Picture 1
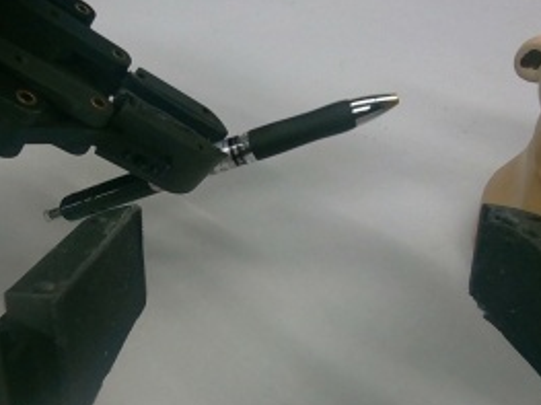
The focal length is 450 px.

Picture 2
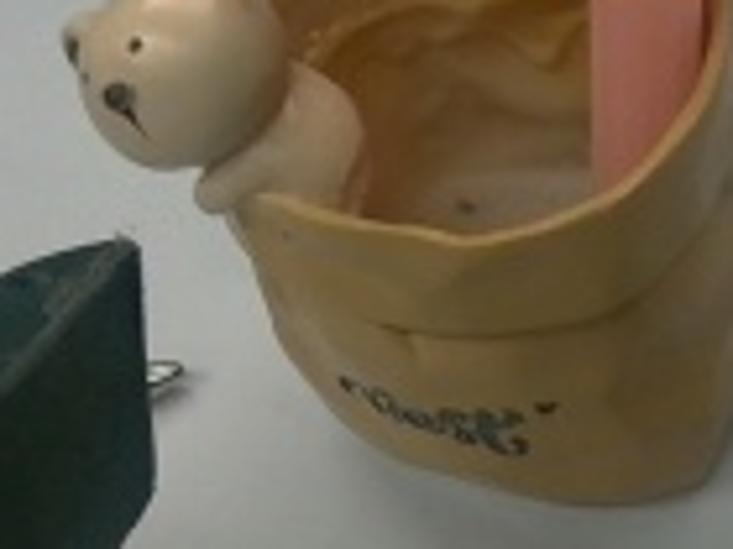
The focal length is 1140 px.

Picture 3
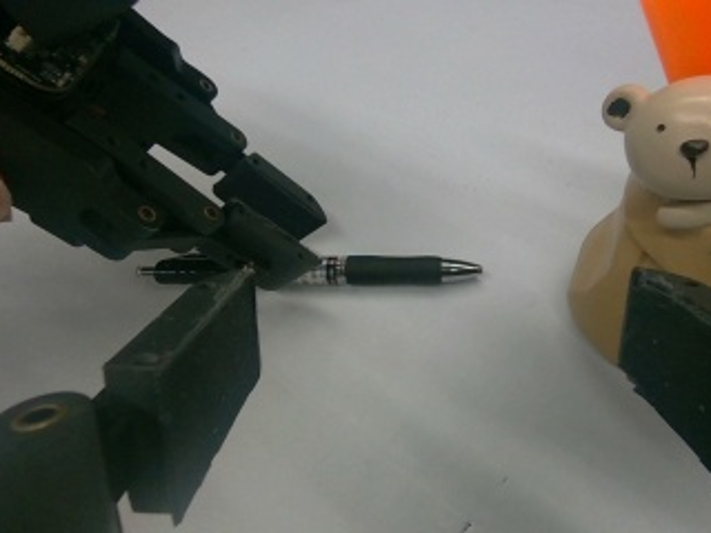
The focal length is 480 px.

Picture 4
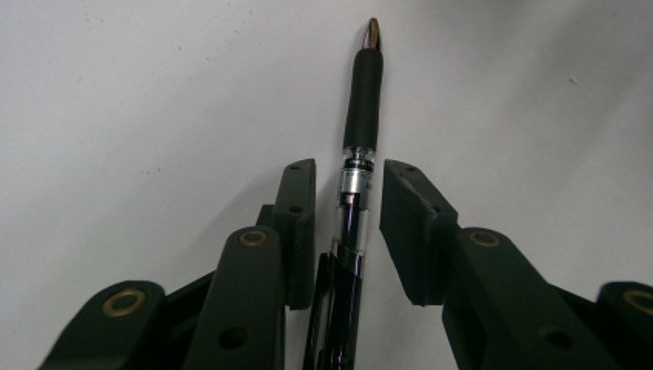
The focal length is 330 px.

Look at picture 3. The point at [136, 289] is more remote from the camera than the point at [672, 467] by 86 mm.
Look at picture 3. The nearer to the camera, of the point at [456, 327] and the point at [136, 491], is the point at [136, 491].
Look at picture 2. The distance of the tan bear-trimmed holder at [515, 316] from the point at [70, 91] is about 207 mm.
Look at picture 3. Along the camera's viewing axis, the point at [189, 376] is 72 mm out.
